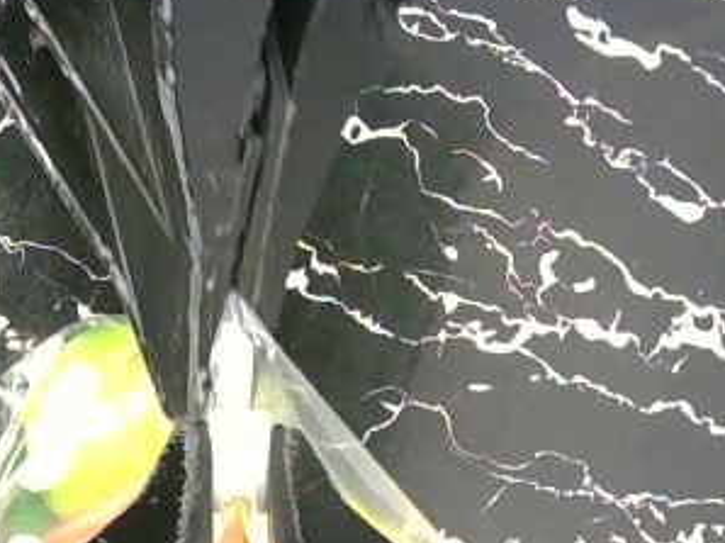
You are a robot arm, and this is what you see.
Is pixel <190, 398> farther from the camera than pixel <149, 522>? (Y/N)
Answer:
Y
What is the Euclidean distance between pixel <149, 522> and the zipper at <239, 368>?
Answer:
Around 5.5 cm.
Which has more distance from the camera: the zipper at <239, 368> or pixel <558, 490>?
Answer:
It's pixel <558, 490>.
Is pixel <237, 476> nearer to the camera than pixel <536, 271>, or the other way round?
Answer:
The nearer one is pixel <237, 476>.
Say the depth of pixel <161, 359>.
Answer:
Close to 16.3 cm.
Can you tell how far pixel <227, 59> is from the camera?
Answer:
Pixel <227, 59> sits about 13.4 cm away.
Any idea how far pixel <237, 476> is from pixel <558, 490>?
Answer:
32.1 cm or so.
